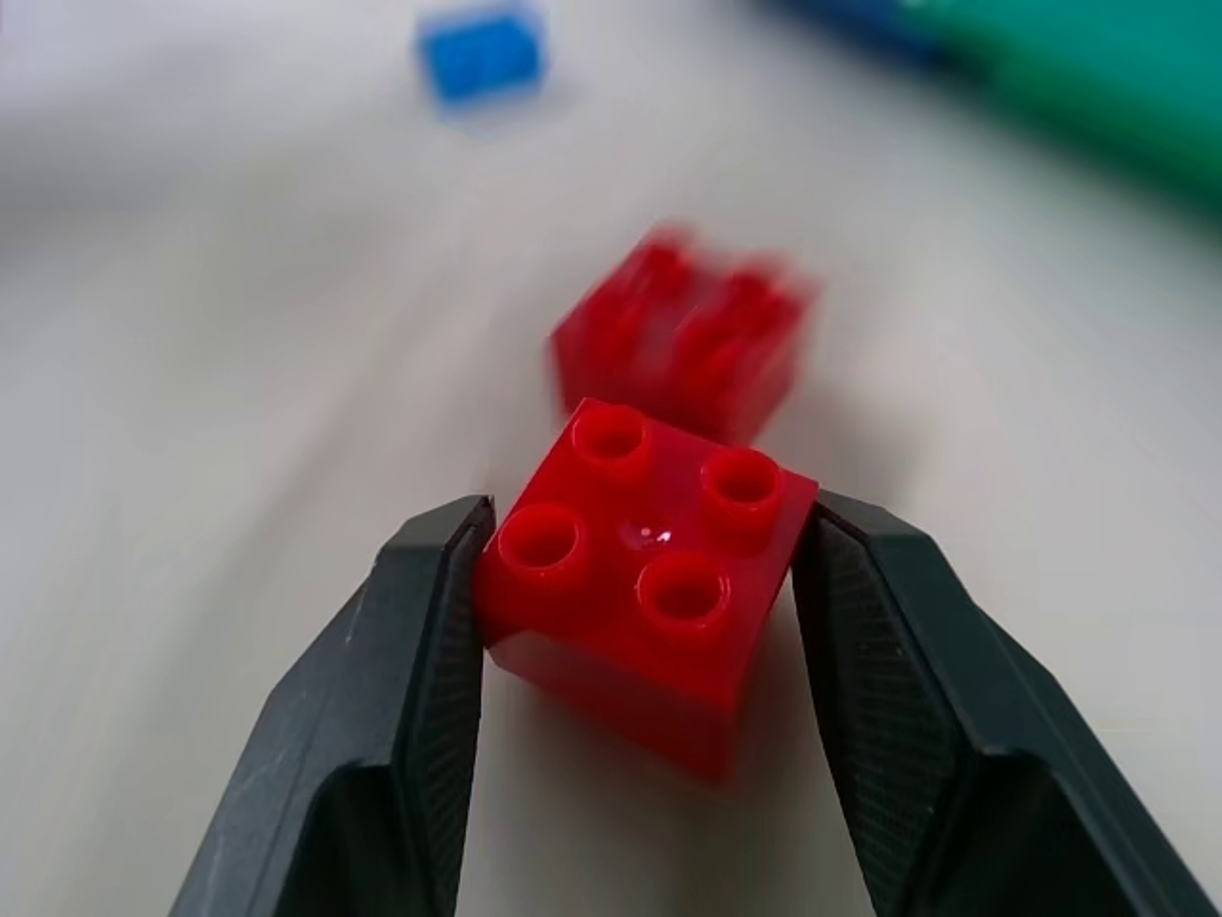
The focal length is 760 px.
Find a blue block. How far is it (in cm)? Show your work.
Pixel: (485, 52)
Edge pixels: (425, 64), (540, 45)
Size in pixels = √((540 - 425)² + (64 - 45)²) = 117 px
Real size ≈ 3.1 cm
Depth = focal length × real size / size in pixels = 760 × 3.1 / 117 = 20.1 cm
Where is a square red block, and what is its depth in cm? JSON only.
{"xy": [631, 577], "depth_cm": 8.1}
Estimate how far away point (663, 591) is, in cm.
7.8
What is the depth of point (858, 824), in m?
0.07
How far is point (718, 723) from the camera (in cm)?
8.0
